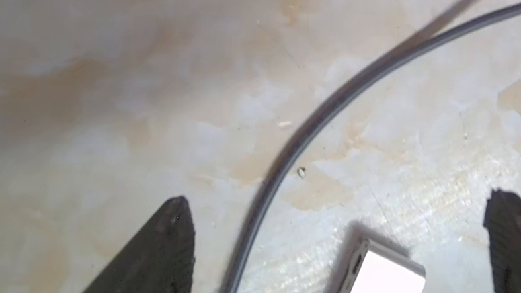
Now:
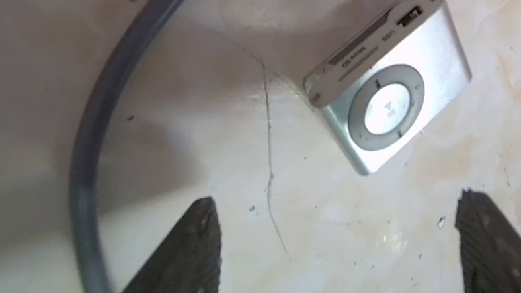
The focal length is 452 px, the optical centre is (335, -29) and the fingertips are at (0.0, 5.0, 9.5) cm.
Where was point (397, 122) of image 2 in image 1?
out of view
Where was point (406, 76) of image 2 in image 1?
out of view
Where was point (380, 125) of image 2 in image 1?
out of view
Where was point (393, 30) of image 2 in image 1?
[350, 278]
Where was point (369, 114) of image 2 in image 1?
out of view
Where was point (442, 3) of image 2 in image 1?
[369, 248]
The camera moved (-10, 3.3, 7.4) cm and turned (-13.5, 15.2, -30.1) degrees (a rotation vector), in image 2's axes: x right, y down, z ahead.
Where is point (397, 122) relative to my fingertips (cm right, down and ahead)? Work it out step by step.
Match in image 1: out of view, so can't triangulate
Depth by eye ≈ 11.4 cm
Right of the camera ≈ 1.6 cm
Down from the camera ≈ 3.6 cm
Offset = (right, down, depth) - fingertips = (1.6, 3.6, 11.4) - (0.0, 5.0, 9.5) = (1.6, -1.4, 1.9) cm
If I closed now, would that point be between the fingertips? no
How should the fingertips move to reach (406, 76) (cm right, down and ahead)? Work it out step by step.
Match in image 1: out of view, so can't triangulate
Depth by eye ≈ 11.0 cm
Right of the camera ≈ 1.7 cm
Down from the camera ≈ 2.4 cm
Offset = (right, down, depth) - fingertips = (1.7, 2.4, 11.0) - (0.0, 5.0, 9.5) = (1.7, -2.6, 1.5) cm
If I closed now, would that point be between the fingertips? no
